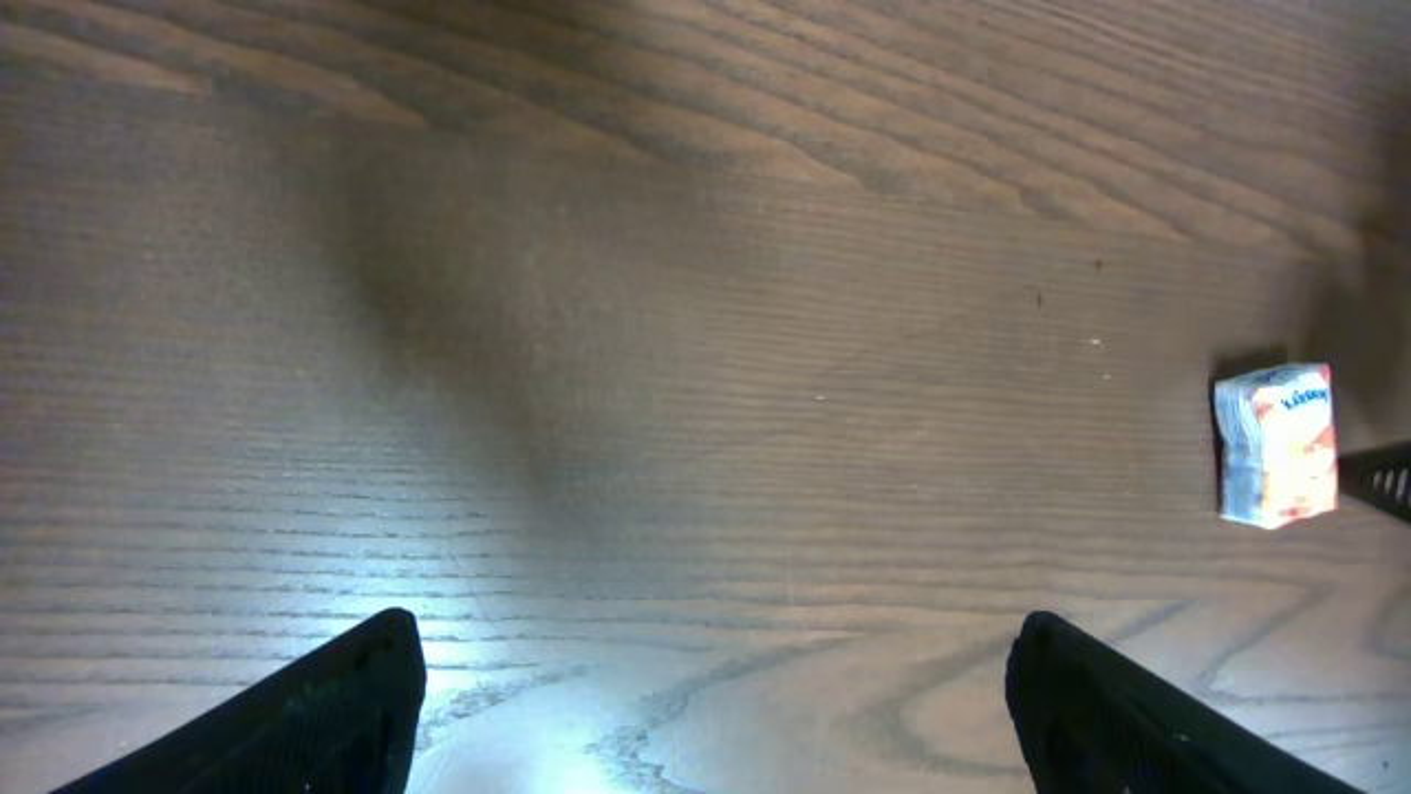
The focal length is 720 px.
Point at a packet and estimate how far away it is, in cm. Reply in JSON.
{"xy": [1271, 400], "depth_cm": 33.7}
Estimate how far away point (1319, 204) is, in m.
0.377
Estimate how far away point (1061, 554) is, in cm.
32.9
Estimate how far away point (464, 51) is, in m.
0.234
